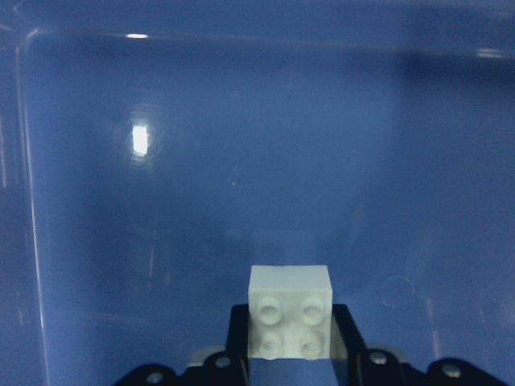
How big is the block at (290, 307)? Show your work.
True span ≈ 3.6 cm
Edges: (290, 265), (290, 357)
Span in pixels = 357 - 265 = 92 px
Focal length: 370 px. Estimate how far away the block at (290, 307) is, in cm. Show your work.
Distance = focal length * true span / span in pixels = 370 * 3.6 / 92 = 14.5 cm
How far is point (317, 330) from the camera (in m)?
0.148
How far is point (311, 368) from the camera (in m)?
0.187
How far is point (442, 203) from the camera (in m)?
0.166
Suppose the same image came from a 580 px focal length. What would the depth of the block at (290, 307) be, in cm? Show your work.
Distance = focal length * true span / span in pixels = 580 * 3.6 / 92 = 22.7 cm
